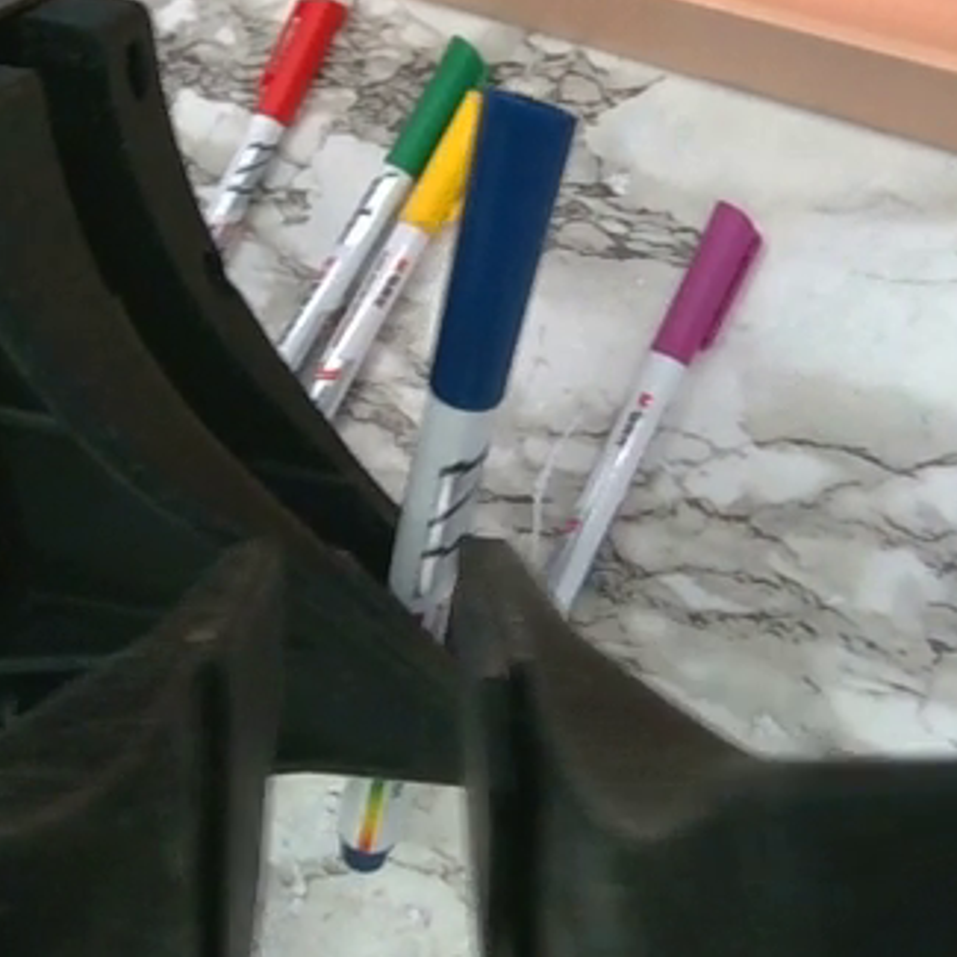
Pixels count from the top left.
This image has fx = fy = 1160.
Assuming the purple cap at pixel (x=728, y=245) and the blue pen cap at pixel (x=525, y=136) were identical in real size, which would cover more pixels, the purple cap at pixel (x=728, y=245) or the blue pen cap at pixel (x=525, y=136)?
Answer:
The blue pen cap.
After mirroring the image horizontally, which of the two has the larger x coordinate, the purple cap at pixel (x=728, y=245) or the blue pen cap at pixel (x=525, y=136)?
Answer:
The blue pen cap.
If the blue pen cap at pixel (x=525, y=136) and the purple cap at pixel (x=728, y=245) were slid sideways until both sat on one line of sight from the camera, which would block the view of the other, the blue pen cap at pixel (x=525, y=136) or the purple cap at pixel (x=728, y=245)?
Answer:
The blue pen cap.
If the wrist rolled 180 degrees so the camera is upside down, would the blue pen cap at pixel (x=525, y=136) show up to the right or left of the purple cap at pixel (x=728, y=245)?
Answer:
Right.
